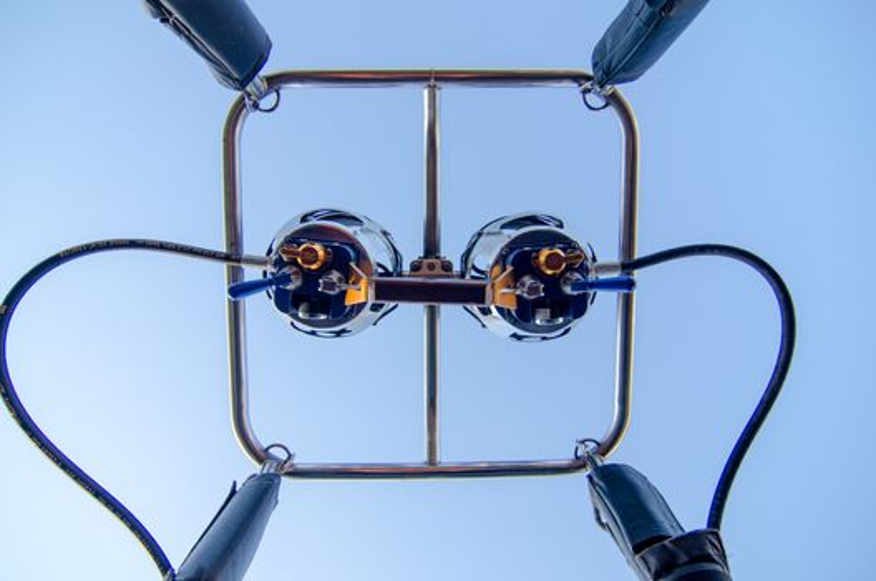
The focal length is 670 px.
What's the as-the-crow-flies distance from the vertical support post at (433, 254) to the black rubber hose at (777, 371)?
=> 0.91m.
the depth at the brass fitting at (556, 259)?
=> 1.49m.
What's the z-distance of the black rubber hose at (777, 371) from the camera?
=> 1.50m.
